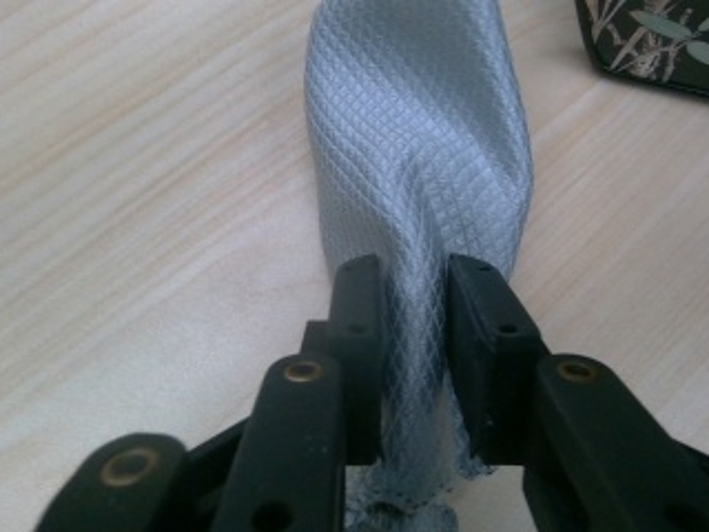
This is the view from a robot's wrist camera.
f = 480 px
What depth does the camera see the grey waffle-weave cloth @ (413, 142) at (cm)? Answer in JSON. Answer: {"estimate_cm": 9.5}
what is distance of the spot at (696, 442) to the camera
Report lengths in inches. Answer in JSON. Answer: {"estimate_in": 5.2}
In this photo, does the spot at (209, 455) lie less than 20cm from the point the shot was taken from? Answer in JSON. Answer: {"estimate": true}
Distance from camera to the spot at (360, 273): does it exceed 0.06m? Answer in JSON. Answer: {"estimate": true}
